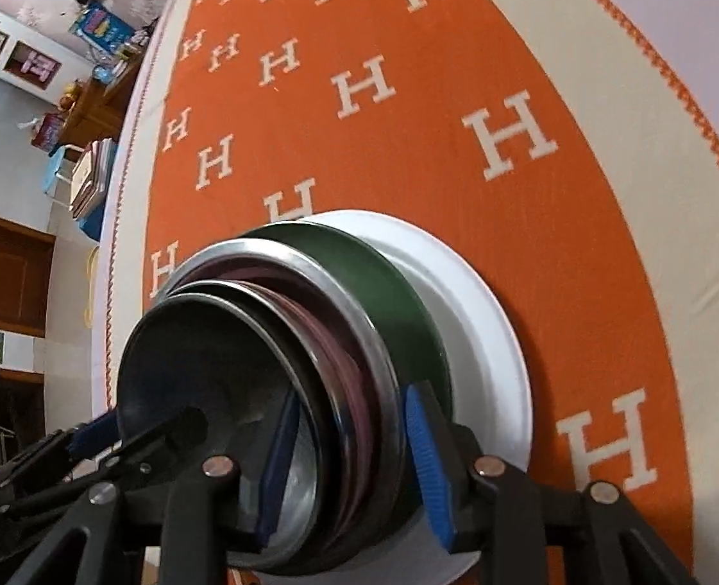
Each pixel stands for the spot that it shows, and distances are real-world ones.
Distance from the point at [109, 36] to the point at [600, 386]?
265.4cm.
Distance from the point at [578, 27] to the point at [446, 79]?
10.2cm.
Distance from the point at [497, 292] to the point at [354, 219]?
8.3cm.
what depth is the point at [600, 386] at
15.0cm.
Please report the distance between the lens and the point at [465, 370].
16.3cm.
Tell me the distance from the viewpoint to the point at [578, 27].
18.3cm.
